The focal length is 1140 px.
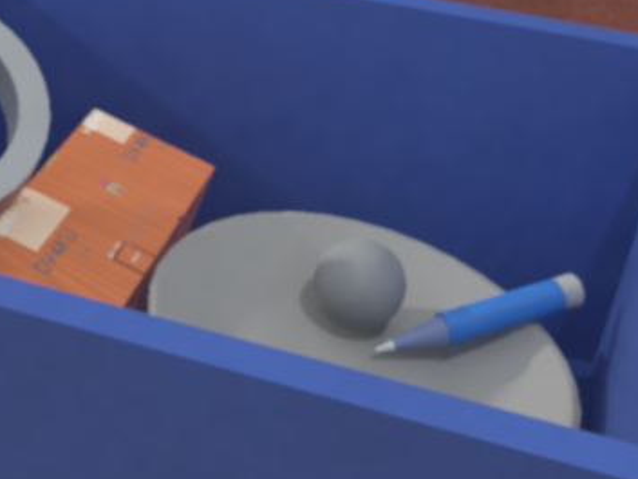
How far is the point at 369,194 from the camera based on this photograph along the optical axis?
0.560 m

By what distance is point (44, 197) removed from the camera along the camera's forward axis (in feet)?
1.525

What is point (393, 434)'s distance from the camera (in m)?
0.302

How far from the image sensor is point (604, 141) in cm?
51.5

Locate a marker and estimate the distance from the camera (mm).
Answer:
(492, 315), 497 mm

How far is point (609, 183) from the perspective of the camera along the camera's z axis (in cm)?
52.5

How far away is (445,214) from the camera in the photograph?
556 millimetres

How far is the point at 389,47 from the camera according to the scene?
0.515 meters

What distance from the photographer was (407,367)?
495mm
